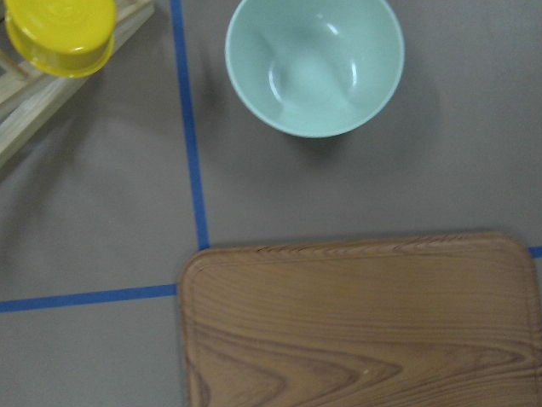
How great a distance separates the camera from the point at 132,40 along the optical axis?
36.1 centimetres

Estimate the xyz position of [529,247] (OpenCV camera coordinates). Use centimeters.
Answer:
(22.2, 3.8, 33.8)

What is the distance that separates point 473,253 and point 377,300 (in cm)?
8.9

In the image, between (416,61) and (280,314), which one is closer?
(280,314)

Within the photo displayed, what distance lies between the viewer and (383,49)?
314 mm

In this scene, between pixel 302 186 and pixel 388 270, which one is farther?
pixel 302 186

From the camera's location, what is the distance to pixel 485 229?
34.0 cm

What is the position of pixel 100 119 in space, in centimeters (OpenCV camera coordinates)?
(-15.3, -7.6, 35.7)

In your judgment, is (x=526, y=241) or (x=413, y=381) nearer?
(x=413, y=381)

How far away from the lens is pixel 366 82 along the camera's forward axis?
330mm

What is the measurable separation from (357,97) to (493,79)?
128 mm

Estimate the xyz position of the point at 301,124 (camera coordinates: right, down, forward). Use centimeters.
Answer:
(2.5, -6.6, 32.8)

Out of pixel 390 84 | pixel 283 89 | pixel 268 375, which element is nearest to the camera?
pixel 390 84

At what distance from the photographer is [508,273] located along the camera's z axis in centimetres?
32.4

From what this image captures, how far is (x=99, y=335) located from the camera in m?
0.34

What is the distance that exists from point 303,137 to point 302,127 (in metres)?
0.03

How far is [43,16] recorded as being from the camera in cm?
25.5

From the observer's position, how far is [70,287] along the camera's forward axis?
13.58 inches

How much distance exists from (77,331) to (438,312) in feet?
1.00

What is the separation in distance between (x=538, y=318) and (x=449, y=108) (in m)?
0.19

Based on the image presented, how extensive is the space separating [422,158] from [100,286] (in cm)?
30.1

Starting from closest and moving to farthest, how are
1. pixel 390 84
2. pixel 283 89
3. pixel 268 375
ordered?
pixel 390 84
pixel 268 375
pixel 283 89

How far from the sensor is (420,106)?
35.1 cm
